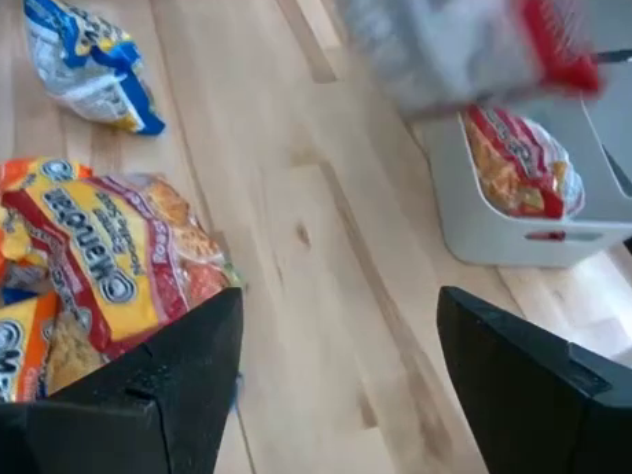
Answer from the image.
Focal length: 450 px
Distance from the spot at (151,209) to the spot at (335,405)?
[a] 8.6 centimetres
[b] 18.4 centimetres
[b] 18.4 centimetres
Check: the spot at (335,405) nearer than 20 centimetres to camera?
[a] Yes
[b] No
[b] No
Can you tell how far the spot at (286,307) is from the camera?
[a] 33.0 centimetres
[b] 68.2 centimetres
[a] 33.0 centimetres
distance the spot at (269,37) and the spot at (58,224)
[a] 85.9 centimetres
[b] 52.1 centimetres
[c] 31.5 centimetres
[c] 31.5 centimetres
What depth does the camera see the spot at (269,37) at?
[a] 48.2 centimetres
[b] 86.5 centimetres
[a] 48.2 centimetres
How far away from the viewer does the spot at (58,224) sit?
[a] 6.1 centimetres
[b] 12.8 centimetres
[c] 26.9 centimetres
[c] 26.9 centimetres
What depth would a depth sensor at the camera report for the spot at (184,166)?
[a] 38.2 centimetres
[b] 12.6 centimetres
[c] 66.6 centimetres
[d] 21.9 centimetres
[a] 38.2 centimetres
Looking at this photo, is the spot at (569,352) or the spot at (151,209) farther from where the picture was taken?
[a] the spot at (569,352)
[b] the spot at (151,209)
[b] the spot at (151,209)
